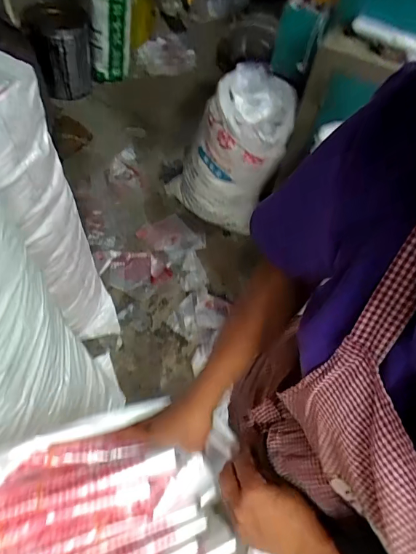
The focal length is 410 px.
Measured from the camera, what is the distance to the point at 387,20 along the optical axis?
1.173 meters

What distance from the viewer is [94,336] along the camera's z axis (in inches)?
52.09

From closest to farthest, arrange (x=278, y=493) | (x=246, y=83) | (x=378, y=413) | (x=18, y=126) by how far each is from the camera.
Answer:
(x=378, y=413) < (x=278, y=493) < (x=18, y=126) < (x=246, y=83)

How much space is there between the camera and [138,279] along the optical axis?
1.457 metres

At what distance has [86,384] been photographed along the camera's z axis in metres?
0.952

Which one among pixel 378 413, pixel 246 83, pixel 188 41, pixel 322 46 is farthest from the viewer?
pixel 188 41

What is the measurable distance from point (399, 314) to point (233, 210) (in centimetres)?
135.0

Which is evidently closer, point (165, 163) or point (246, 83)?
point (246, 83)

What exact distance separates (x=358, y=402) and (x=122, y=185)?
5.361 ft

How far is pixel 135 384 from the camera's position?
129.9 centimetres

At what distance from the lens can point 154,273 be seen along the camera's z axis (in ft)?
4.863

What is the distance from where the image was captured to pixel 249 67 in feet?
4.527

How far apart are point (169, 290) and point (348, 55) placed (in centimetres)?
92.9

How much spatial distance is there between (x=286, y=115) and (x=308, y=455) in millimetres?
1140

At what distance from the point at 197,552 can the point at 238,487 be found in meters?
0.111

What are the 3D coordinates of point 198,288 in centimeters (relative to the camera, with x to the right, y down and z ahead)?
(-3.5, 4.3, 144.7)

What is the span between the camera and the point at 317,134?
108.9cm

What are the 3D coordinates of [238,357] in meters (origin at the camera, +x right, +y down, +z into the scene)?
(0.035, 0.091, 0.461)

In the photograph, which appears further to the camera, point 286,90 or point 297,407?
point 286,90

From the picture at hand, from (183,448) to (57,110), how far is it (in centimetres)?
192.8

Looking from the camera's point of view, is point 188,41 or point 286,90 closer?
point 286,90

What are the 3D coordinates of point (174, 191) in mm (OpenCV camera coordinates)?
(-133, -344, 1636)

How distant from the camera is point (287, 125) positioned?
1271mm
